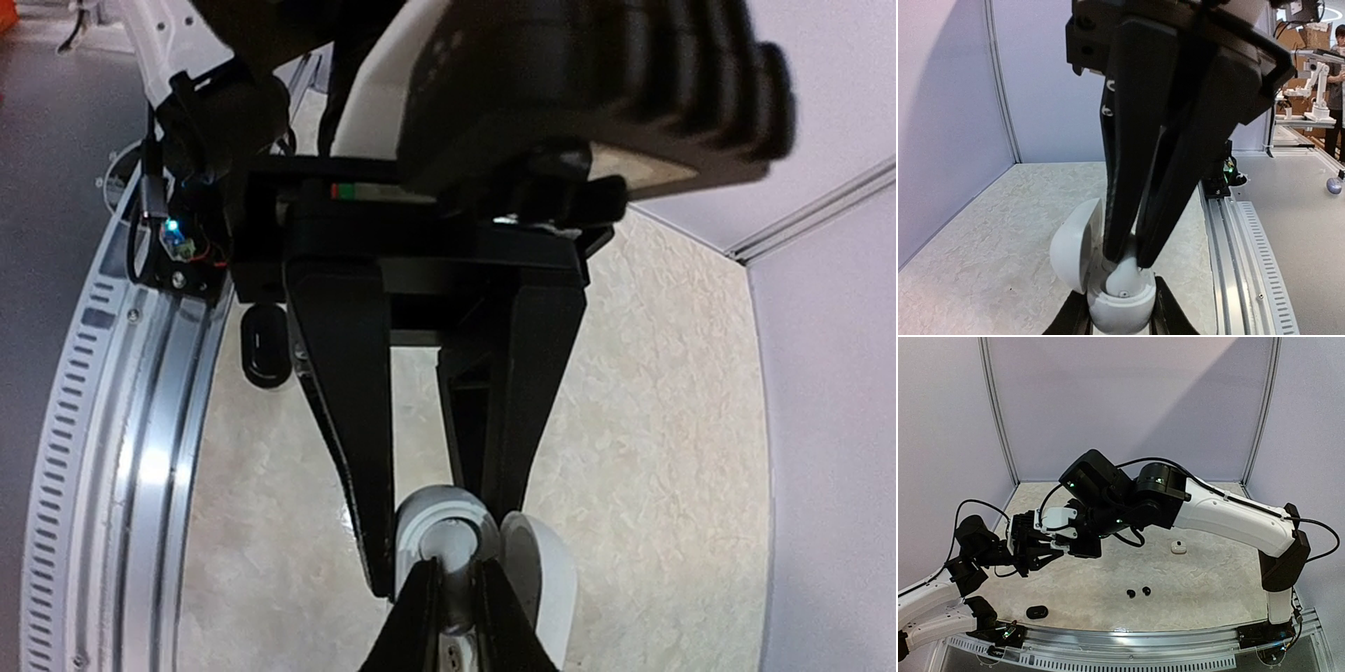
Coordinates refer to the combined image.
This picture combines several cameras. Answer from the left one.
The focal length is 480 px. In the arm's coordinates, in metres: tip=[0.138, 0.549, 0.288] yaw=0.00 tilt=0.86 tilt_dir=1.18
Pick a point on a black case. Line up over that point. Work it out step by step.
Black case: at (262, 343)
Spot straight below the gripper: (455, 580)
Error right in the image: about -0.043 m
Error up in the image: about 0.128 m
Image right, in the arm's axes = (cos(yaw), sin(yaw)) = (cos(0.00), sin(0.00)) = (1.000, 0.000)
Image up, in the arm's axes = (-sin(yaw), cos(yaw)) = (0.000, 1.000)
Move = error right * image right + error up * image up = -0.043 * (1.000, 0.000) + 0.128 * (0.000, 1.000) = (-0.043, 0.128) m
New position = tip + move = (0.138, 0.549) + (-0.043, 0.128) = (0.095, 0.677) m
Distance to move = sqrt((-0.043)^2 + 0.128^2) = 0.135 m
Lined up before moving (within 0.02 m)? 0.135 >= 0.02, so no
